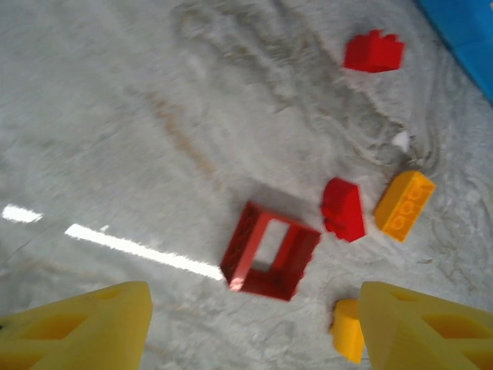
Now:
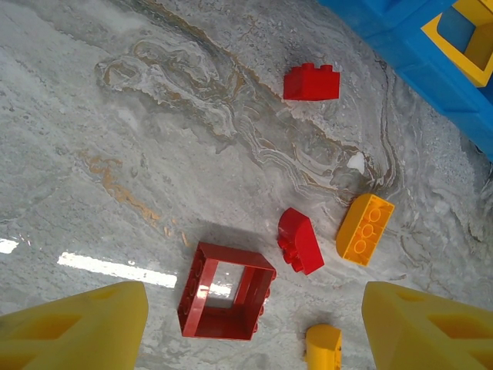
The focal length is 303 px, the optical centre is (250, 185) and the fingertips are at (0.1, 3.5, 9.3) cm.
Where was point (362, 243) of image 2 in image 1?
[400, 220]
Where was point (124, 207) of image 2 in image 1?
[181, 156]
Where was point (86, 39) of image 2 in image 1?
out of view
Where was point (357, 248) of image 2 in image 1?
[396, 224]
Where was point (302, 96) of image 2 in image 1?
[363, 65]
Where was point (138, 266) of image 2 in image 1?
[187, 218]
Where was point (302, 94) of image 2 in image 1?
[364, 63]
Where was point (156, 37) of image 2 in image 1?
out of view
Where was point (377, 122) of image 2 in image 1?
[424, 102]
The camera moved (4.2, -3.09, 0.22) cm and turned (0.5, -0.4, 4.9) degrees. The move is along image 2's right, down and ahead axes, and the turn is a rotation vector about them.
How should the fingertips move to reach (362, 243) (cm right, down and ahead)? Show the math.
In image 1: (400, 220)
Lens distortion: small
Without the rotation = (400, 220) rotated by (-0.5, 0.4, -4.9) degrees = (405, 210)
Shift in x = 405 - 362 = 43 px
Pixels from centre = 405 - 250 = 155 px
Depth = (focal length * move right - pixels from centre * move ahead) / shift = (303 * 4.2 - 155 * 0.22) / 43 = (1272.6 - 34.1) / 43 = 1238.5 / 43 = 28.8 cm
Right of the camera = (x - centre x) * depth / focal length = (362 - 250) * 28.8 / 303 = 10.6 cm
Down from the camera = (y - centre y) * depth / focal length = (243 - 185) * 28.8 / 303 = 5.5 cm
Offset = (right, down, depth) - fingertips = (10.6, 5.5, 28.8) - (0.1, 3.5, 9.3) = (10.5, 2.0, 19.5) cm
If I closed now, would that point be between the fingertips? no
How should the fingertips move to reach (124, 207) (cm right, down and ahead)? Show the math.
In image 1: (181, 156)
Lens distortion: small
Without the rotation = (181, 156) rotated by (-0.5, 0.4, -4.9) degrees = (181, 165)
Shift in x = 181 - 124 = 57 px
Pixels from centre = 181 - 250 = -69 px
Depth = (focal length * move right - pixels from centre * move ahead) / shift = (303 * 4.2 - (-69) * 0.22) / 57 = (1272.6 - (-15.18)) / 57 = 1287.78 / 57 = 22.6 cm
Right of the camera = (x - centre x) * depth / focal length = (124 - 250) * 22.6 / 303 = -9.4 cm
Down from the camera = (y - centre y) * depth / focal length = (207 - 185) * 22.6 / 303 = 1.6 cm
Offset = (right, down, depth) - fingertips = (-9.4, 1.6, 22.6) - (0.1, 3.5, 9.3) = (-9.5, -1.9, 13.3) cm
If I closed now, would that point be between the fingertips? no
